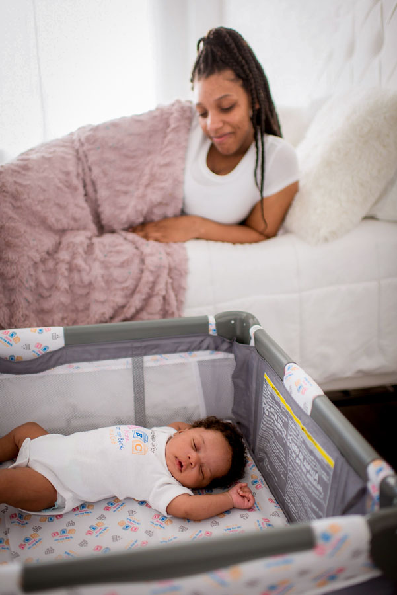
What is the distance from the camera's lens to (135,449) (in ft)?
2.59

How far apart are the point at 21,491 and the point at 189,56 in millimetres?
1994

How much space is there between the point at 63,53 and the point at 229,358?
136cm

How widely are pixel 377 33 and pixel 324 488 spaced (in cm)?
136

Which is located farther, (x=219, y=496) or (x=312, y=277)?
(x=312, y=277)

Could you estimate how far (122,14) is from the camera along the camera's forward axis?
1643mm

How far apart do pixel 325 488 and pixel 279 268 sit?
643mm

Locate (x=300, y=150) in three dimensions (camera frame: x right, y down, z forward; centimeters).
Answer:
(36, -51, 144)

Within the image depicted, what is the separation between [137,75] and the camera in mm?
1729

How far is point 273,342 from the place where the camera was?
79 cm

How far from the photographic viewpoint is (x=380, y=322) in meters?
1.20

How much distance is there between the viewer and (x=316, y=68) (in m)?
1.67

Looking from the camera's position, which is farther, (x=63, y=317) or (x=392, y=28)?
(x=392, y=28)

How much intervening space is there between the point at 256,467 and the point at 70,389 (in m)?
0.43

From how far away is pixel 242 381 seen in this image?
94 cm

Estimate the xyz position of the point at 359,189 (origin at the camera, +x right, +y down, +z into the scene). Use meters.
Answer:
(0.45, -0.30, 1.16)

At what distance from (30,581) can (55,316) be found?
0.70 m

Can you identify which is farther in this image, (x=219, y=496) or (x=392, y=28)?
(x=392, y=28)

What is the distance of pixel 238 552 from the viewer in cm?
39

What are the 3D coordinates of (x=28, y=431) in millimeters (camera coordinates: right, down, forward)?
(-343, 269, 834)

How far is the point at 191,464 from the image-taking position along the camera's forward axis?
2.59 ft

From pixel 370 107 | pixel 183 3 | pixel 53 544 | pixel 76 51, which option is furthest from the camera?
pixel 183 3

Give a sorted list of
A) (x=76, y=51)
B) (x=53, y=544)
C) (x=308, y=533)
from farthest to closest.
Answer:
(x=76, y=51)
(x=53, y=544)
(x=308, y=533)
